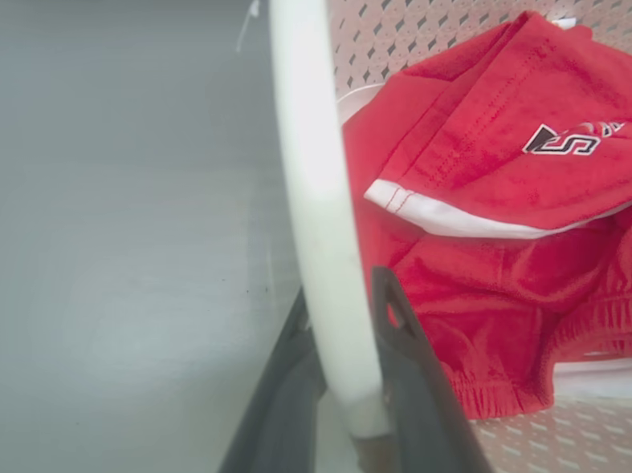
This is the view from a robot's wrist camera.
When you look at this photo, can you tell me which of the two, point (x=384, y=120) or point (x=544, y=277), is positioned farther away from the camera that took it? -> Point (x=384, y=120).
How far would I have to move to get from point (x=548, y=369) to point (x=544, y=277) in a straight line? [inches] -> 1.7 in.
Tell me how far into the scene point (x=548, y=369) sits, measured from the camera. [inches] -> 6.6 in.
How much is the distance from point (x=601, y=183) to point (x=384, y=120)? [inches] -> 4.3 in.
Point (x=357, y=50) vs point (x=601, y=183): how much deeper into the scene is the first? [inches] -> 1.7 in.
At what distance from the camera does point (x=437, y=149) appear? [inches] -> 7.5 in.
Estimate how far from the lens point (x=495, y=56) is. [inches] -> 7.3 in.
what is distance between point (x=437, y=149) and point (x=495, y=56)
[inches] -> 2.1 in.
